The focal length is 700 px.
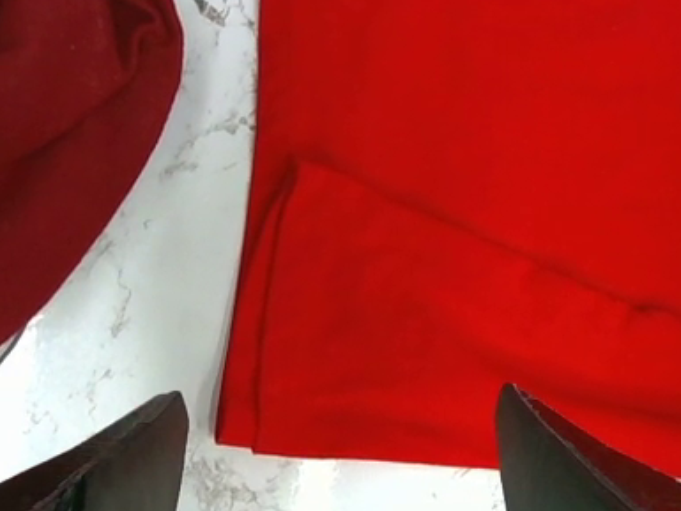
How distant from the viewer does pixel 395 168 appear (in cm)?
33.1

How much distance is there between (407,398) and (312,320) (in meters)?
0.06

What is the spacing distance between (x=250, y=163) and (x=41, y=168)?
0.13m

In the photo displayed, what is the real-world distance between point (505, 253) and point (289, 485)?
0.15m

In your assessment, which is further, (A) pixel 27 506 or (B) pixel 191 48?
(B) pixel 191 48

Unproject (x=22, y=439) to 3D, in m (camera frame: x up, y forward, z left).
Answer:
(-0.078, 0.287, 0.135)

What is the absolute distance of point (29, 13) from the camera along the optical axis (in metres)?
0.18

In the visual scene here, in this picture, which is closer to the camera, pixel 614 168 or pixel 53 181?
pixel 53 181

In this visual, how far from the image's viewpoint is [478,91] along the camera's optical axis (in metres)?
0.34

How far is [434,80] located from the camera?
337 mm

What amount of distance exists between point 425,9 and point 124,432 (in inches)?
10.81

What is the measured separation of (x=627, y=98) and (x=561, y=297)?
0.360 feet

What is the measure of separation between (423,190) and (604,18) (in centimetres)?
13.3

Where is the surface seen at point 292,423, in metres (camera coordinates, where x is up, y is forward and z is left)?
(-0.078, 0.314, 0.022)

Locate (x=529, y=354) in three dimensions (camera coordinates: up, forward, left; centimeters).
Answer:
(-5.1, 35.1, -9.7)

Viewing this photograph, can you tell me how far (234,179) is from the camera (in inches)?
12.28

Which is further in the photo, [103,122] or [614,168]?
[614,168]

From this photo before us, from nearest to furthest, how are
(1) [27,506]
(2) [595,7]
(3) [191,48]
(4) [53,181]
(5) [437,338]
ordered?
1. (1) [27,506]
2. (4) [53,181]
3. (3) [191,48]
4. (5) [437,338]
5. (2) [595,7]

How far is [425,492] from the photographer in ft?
1.11

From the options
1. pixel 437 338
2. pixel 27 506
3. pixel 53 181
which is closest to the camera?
pixel 27 506

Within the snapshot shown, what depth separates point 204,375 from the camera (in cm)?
30.8

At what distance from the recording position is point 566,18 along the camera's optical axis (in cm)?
35.7

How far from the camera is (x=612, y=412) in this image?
0.36m
